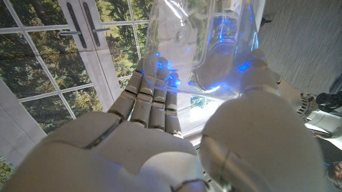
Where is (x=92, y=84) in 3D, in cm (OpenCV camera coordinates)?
(-33.9, -6.3, 50.0)

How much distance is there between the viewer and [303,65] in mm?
1594

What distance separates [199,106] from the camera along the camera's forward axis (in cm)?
84.8

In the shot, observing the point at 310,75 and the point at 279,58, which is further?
the point at 279,58

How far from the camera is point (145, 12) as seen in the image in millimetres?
485

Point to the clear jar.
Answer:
[200,39]

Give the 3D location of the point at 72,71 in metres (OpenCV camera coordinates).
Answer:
(-0.381, -0.102, 0.452)

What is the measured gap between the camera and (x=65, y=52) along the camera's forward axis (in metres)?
0.422

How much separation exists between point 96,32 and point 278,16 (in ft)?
8.102

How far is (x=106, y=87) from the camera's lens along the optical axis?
531mm

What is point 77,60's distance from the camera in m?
0.446

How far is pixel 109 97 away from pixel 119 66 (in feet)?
0.461

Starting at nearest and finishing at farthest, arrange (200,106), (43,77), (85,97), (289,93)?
(289,93) → (43,77) → (85,97) → (200,106)

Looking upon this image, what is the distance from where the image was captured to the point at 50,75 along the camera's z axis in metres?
0.428

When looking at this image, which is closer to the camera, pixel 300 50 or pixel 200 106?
pixel 200 106

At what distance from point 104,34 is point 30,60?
24.1 cm

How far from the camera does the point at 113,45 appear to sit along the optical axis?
479 mm

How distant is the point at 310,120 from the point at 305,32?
2.200 meters
